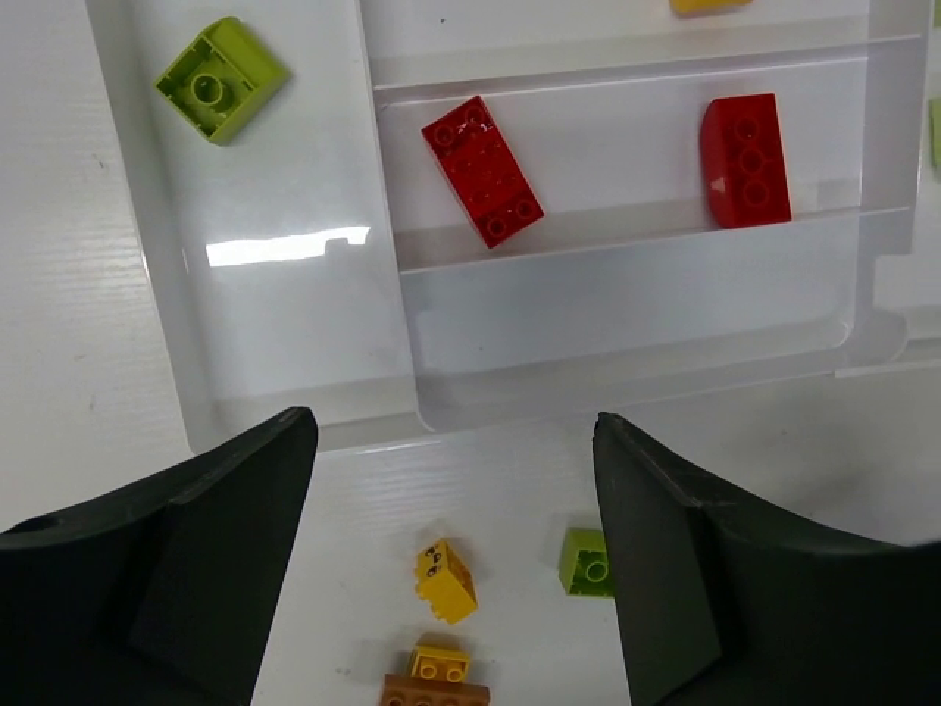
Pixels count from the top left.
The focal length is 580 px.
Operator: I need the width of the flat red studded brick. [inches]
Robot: About 1.3 inches.
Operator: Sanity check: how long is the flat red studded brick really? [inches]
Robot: About 2.5 inches.
